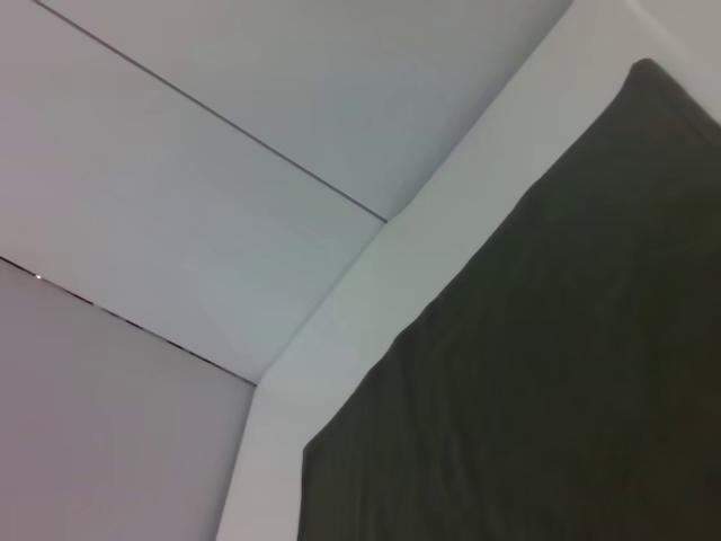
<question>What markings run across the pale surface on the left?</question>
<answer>Thin, dark, straight lines</answer>
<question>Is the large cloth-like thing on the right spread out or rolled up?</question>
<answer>Spread</answer>
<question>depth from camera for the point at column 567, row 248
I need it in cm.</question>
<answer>50.4 cm</answer>
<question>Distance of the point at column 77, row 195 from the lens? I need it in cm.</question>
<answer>94.7 cm</answer>
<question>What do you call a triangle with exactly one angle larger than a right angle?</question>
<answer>An obtuse triangle</answer>
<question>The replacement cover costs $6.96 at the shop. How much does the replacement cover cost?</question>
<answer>The replacement cover costs $6.96.</answer>
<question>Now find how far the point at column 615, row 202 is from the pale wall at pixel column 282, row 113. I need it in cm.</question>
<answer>48.7 cm</answer>
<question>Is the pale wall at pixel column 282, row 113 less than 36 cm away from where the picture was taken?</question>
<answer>no</answer>
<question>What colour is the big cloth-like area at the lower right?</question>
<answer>Dark greenish grey</answer>
